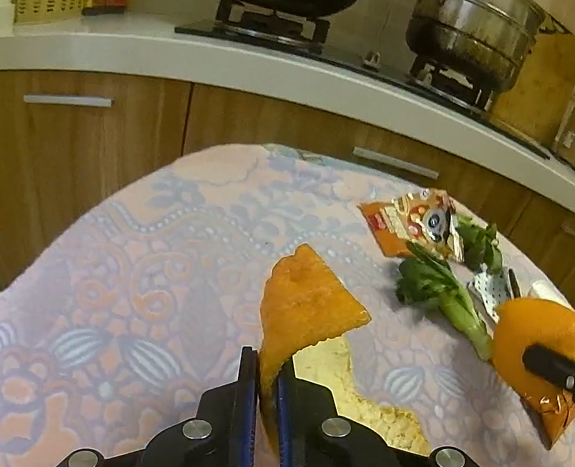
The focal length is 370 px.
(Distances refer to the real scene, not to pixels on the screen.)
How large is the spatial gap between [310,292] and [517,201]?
2.052ft

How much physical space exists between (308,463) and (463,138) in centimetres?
53.3

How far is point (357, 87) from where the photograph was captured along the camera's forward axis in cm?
44.4

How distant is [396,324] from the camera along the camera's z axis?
25.8 centimetres

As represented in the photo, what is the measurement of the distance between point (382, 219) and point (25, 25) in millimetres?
651

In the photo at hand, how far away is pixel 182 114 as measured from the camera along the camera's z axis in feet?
1.500

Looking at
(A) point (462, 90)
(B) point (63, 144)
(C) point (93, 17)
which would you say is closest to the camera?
(B) point (63, 144)

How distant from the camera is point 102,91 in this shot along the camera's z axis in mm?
421

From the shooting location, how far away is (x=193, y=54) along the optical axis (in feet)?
1.324

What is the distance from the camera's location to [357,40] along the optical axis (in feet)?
3.022

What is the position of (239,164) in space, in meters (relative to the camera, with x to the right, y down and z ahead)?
(-0.048, -0.071, 0.364)

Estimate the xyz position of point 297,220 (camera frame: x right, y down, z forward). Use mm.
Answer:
(9, -12, 326)

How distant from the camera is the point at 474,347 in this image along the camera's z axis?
0.260m

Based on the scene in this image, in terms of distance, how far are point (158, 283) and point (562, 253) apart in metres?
0.828

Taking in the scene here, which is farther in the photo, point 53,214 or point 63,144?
point 53,214

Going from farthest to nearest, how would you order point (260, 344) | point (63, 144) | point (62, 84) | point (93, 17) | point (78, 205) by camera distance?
1. point (93, 17)
2. point (78, 205)
3. point (63, 144)
4. point (62, 84)
5. point (260, 344)

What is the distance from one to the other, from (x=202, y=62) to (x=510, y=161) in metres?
0.486

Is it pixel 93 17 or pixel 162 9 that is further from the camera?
pixel 162 9

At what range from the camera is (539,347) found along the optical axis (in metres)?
0.177

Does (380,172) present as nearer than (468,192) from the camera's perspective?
Yes

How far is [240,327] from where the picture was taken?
216mm

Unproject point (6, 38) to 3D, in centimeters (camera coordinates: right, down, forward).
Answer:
(-37.9, -28.5, 33.9)

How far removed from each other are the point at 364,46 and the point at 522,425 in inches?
39.07
